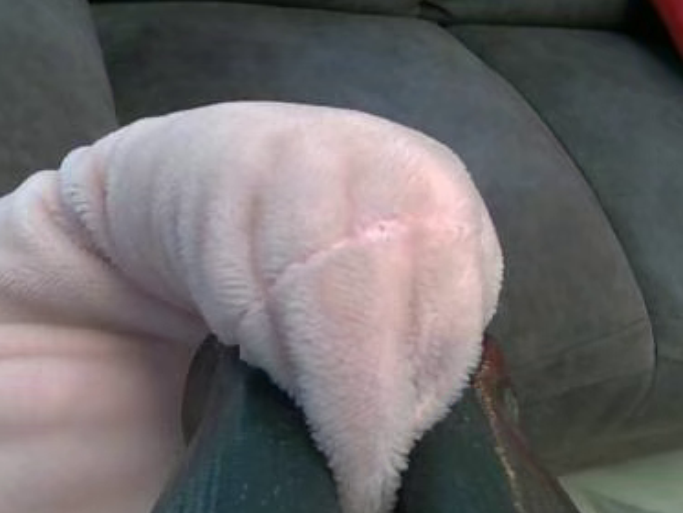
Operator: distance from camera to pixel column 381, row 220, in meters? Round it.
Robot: Looks like 0.07 m.
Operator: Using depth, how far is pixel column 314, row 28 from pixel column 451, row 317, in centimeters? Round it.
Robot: About 86 cm, straight-line.
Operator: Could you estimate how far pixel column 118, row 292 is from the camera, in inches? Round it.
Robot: 4 in from the camera.
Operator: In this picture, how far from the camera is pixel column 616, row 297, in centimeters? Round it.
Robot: About 71 cm.
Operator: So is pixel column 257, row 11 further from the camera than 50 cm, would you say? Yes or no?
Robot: yes
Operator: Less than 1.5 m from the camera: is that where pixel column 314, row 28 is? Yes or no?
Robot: yes
